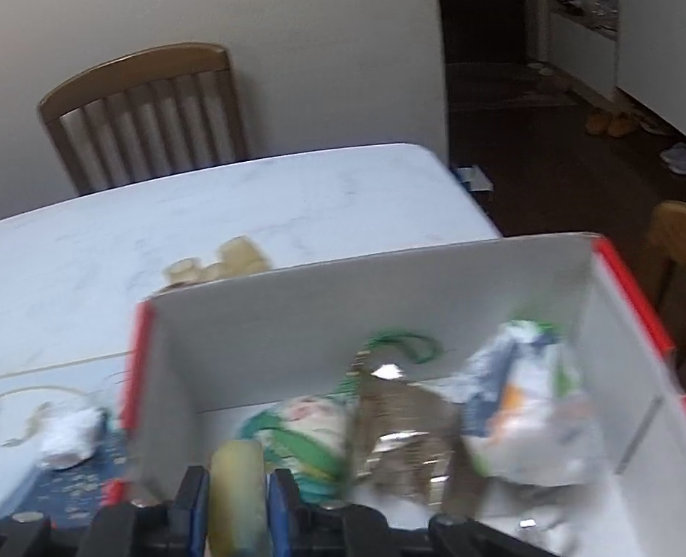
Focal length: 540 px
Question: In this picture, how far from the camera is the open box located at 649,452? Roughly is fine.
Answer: 26 cm

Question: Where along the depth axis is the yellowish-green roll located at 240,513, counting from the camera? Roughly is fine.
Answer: 12 cm

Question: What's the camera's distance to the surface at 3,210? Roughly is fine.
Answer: 126 cm

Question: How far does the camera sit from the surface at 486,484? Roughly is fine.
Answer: 29 cm

